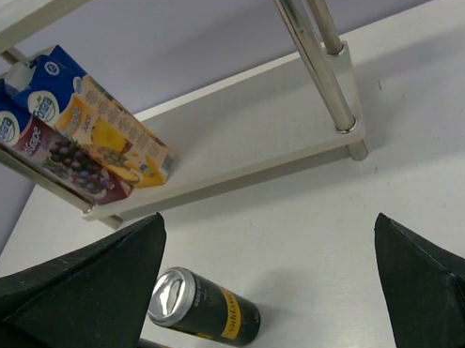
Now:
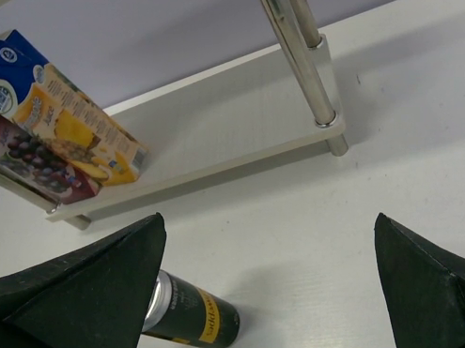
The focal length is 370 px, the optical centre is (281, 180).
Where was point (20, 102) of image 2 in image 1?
[61, 111]
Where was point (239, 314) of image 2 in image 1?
[259, 313]
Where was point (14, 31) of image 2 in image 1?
[57, 46]
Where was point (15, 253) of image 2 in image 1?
[54, 250]
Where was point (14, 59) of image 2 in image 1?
[57, 72]
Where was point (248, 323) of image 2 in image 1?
[268, 321]
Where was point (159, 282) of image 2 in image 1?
[182, 280]
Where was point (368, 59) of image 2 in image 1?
[390, 65]
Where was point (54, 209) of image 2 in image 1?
[89, 209]
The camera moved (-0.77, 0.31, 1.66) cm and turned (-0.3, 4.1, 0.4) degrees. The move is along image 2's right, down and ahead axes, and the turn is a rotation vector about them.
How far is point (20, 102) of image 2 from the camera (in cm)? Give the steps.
Match in image 1: (61, 111)
Lens distortion: small
Without the rotation = (61, 111) rotated by (0.3, -4.1, -0.4) degrees = (23, 107)
Disparity in y = 107 - 102 = 5 px, too small to triangulate
Depth: about 41.2 cm
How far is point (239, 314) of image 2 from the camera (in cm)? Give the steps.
Match in image 1: (259, 313)
Lens distortion: small
Without the rotation = (259, 313) rotated by (0.3, -4.1, -0.4) degrees = (233, 312)
Disparity in x = 233 - 239 = -6 px, too small to triangulate
Depth: about 43.7 cm
